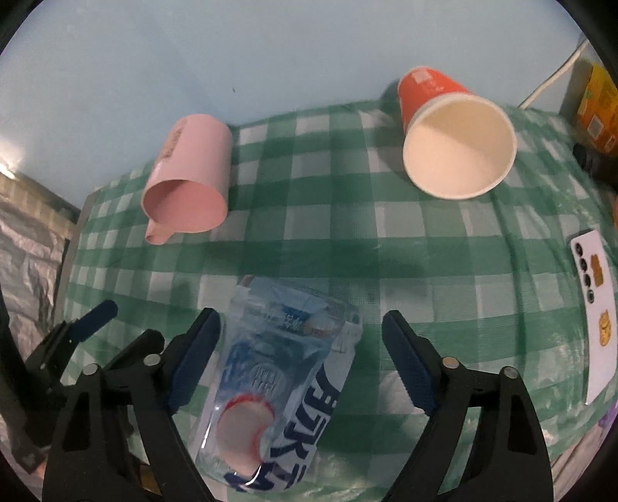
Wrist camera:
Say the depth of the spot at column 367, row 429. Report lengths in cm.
11.4 cm.
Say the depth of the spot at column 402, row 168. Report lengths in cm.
17.8 cm.
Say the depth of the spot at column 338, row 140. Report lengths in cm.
20.6 cm.
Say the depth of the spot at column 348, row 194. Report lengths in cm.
18.2 cm.
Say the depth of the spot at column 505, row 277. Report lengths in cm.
12.4 cm.
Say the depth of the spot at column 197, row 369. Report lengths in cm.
8.0 cm.
